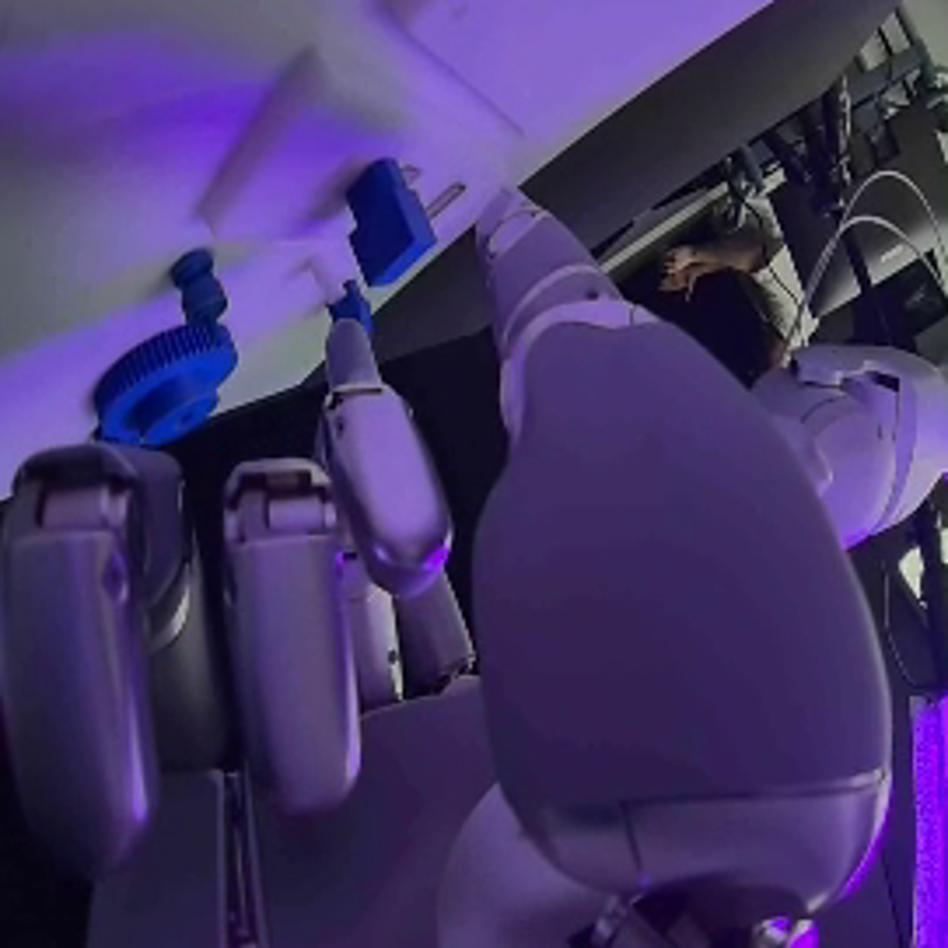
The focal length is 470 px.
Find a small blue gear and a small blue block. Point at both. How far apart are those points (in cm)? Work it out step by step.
Small blue gear: at (162, 390), depth ~ 15.4 cm
Small blue block: at (393, 225), depth ~ 12.6 cm
Gap in the image plane ~ 10.3 cm
Depth gap = 15.4 - 12.6 = 2.8 cm
Distance = sqrt(gap in the image plane**2 + depth gap**2) = sqrt(10.3**2 + 2.8**2) = 10.7 cm
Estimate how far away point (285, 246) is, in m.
0.155
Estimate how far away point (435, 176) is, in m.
0.162
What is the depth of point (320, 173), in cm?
12.0
